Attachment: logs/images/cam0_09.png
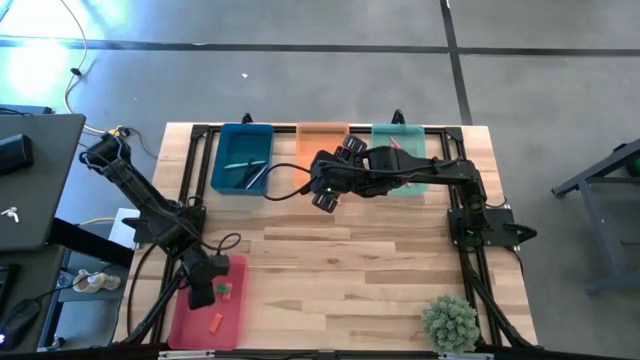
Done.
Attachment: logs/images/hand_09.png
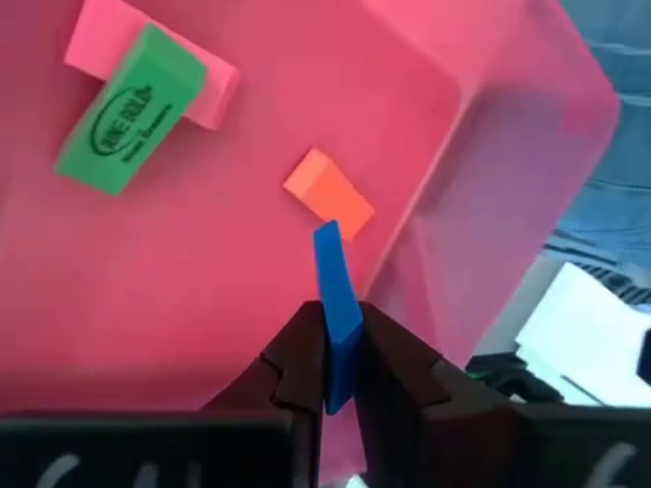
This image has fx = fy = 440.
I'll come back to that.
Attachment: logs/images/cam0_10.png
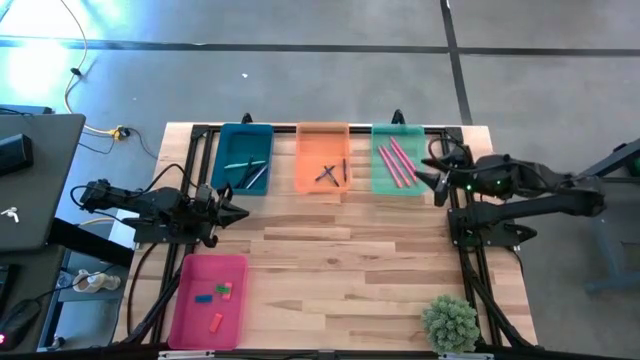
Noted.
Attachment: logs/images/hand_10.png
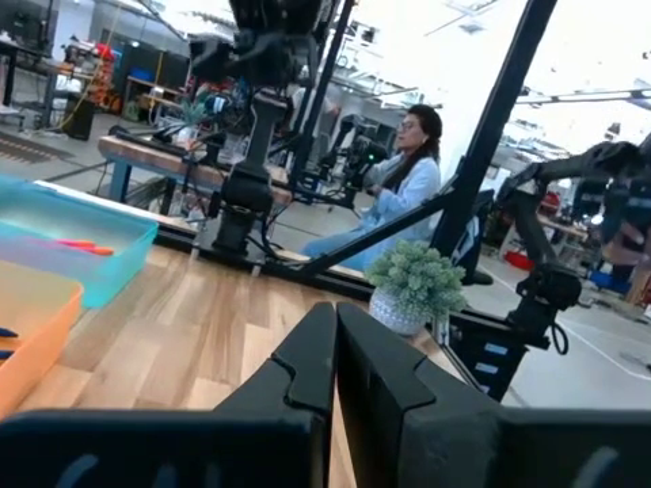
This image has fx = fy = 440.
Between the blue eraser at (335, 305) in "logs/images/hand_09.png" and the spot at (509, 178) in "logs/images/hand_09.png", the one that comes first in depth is the blue eraser at (335, 305) in "logs/images/hand_09.png".
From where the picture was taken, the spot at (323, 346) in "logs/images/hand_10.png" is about 0.080 meters away.
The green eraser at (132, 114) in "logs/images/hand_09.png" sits 0.122 meters from the camera.
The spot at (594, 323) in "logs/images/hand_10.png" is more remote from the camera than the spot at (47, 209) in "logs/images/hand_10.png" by 4.562 meters.
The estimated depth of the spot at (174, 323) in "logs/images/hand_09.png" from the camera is 0.182 meters.
